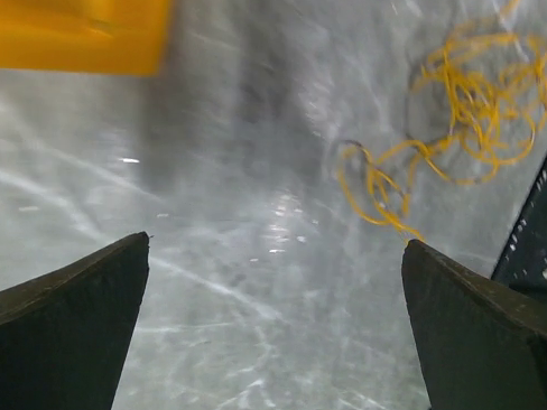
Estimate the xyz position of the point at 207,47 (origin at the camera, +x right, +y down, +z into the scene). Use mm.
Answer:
(-27, -66, 182)

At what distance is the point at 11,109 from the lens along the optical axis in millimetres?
182

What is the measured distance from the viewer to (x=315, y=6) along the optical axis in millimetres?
181

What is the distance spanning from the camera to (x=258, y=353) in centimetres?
24.7

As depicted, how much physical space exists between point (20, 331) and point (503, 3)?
0.218m

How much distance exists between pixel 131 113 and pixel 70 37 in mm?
69

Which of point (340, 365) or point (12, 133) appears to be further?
point (340, 365)

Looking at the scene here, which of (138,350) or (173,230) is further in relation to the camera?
(138,350)

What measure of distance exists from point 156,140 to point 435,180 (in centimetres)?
13.8

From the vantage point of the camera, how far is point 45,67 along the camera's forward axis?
4.80 inches

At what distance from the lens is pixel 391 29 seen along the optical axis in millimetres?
189

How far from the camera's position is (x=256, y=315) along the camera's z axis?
0.778 ft

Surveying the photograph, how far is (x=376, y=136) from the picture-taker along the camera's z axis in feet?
0.679

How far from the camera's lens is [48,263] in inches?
8.26

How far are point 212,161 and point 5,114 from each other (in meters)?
0.086

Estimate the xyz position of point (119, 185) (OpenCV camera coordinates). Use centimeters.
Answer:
(-6.9, -0.9, 20.0)

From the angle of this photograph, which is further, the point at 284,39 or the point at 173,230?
the point at 173,230

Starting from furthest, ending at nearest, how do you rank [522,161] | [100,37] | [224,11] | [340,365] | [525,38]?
1. [340,365]
2. [522,161]
3. [525,38]
4. [224,11]
5. [100,37]

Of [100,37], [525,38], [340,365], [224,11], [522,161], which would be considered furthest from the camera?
[340,365]

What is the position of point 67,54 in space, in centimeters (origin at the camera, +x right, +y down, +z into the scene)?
(-5.8, -4.2, 12.4)

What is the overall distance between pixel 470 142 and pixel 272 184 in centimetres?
10.1

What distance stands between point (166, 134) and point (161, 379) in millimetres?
137

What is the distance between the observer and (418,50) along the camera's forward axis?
194 mm
